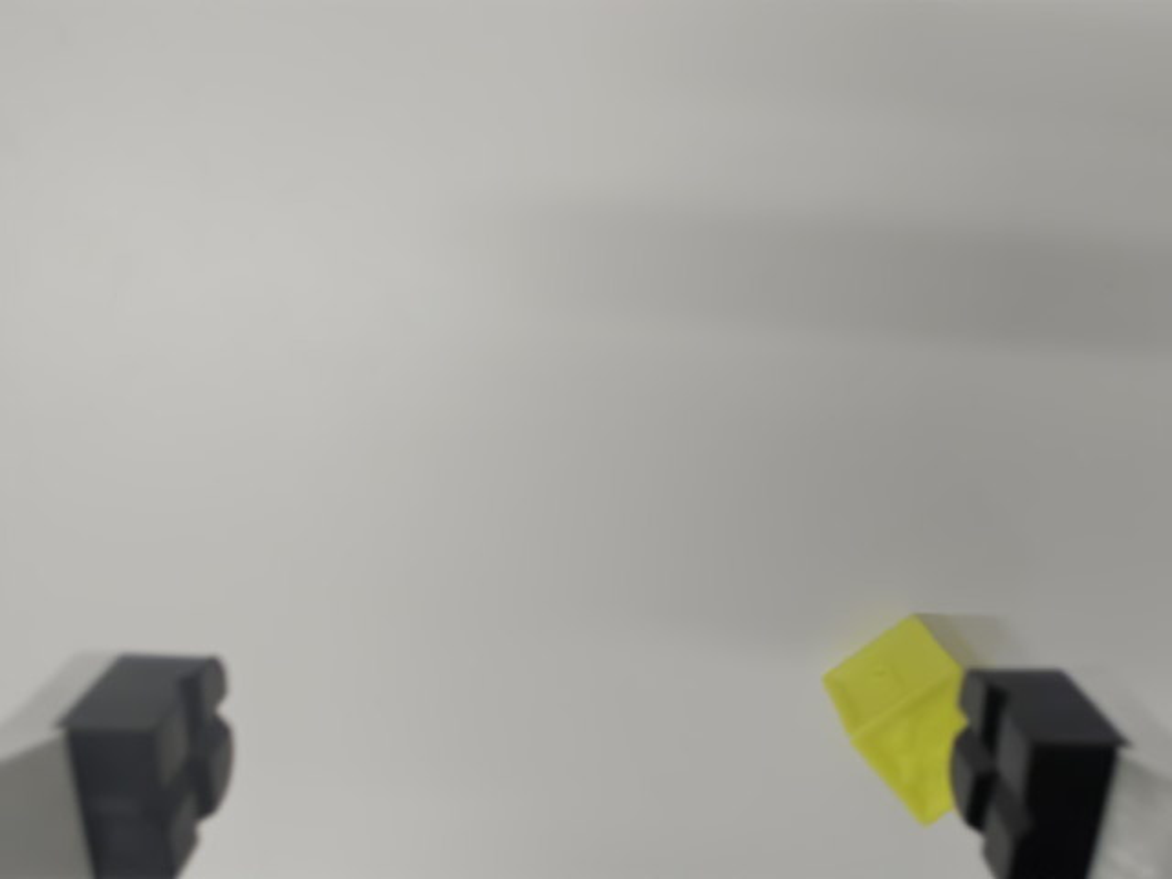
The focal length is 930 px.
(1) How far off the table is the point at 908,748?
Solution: 5.4 centimeters.
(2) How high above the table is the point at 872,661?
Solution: 1.5 centimeters.
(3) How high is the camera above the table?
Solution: 40.4 centimeters.
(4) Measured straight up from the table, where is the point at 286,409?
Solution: 0.0 centimeters.
